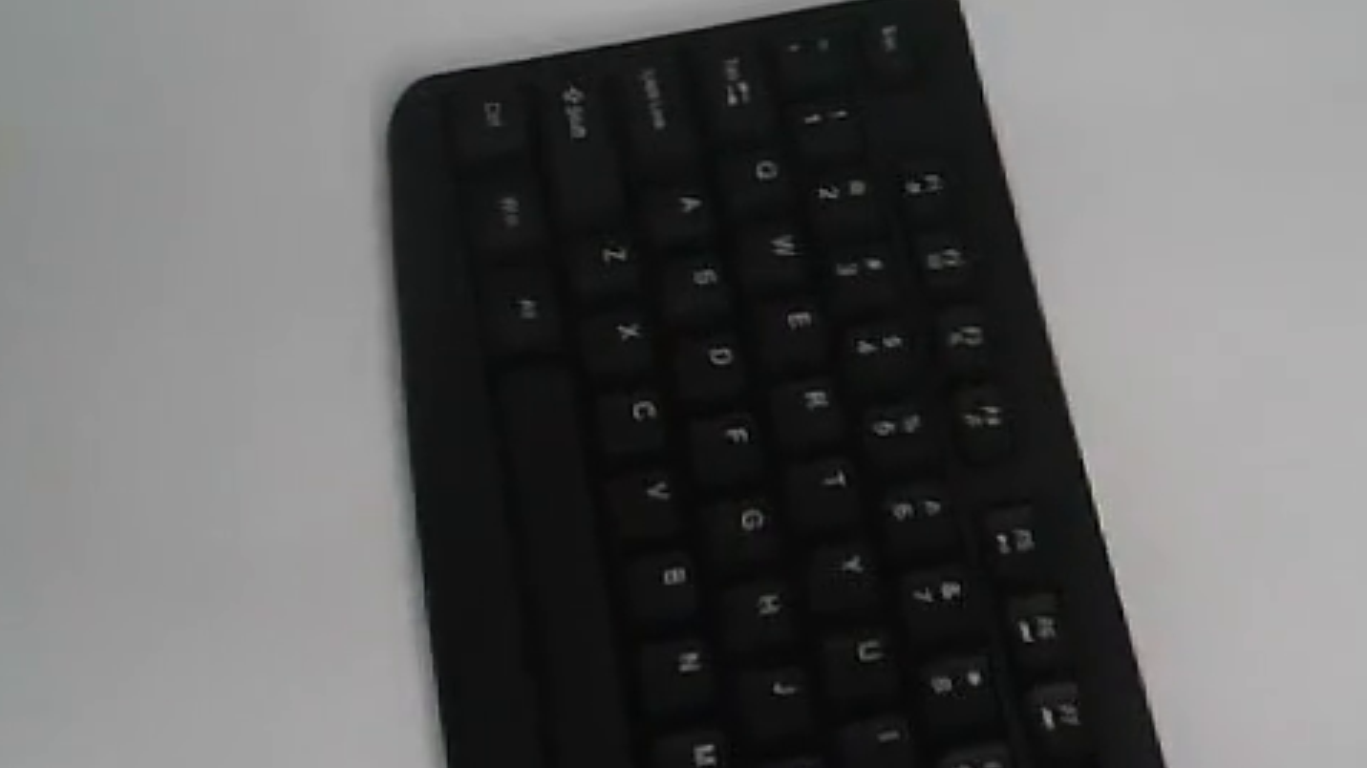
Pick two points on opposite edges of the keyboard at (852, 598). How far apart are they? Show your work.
Real size ≈ 14.4 cm
Opposite edges: (437, 673), (1103, 554)
Size in pixels = sqrt((1103 - 437)^2 + (673 - 554)^2) = 677 px
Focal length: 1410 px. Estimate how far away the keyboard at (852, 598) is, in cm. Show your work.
Depth = focal length * real size / size in pixels = 1410 * 14.4 / 677 = 30.0 cm
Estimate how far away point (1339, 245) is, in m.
0.345
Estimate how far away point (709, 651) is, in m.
0.293
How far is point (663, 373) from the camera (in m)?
0.311
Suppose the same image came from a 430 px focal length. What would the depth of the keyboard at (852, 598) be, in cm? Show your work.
Depth = focal length * real size / size in pixels = 430 * 14.4 / 677 = 9.1 cm
